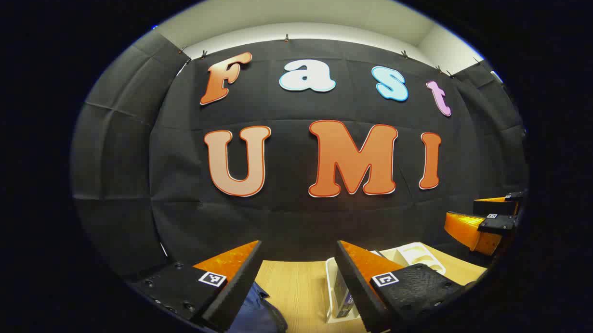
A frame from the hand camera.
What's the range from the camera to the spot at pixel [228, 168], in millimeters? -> 590 millimeters
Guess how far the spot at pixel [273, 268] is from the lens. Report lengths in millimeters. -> 561 millimeters
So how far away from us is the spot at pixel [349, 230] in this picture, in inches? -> 22.9 inches
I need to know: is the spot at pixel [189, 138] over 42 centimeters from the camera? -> yes
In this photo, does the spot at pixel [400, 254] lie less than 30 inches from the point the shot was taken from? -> yes
